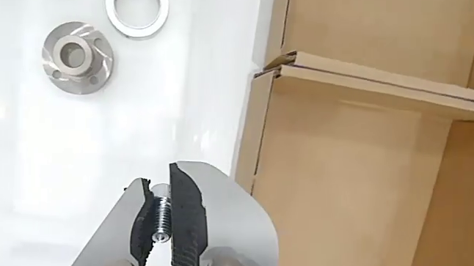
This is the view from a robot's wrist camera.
The estimated width of the hub is 5.8 cm.
The camera is separated from the hub by 27.8 cm.
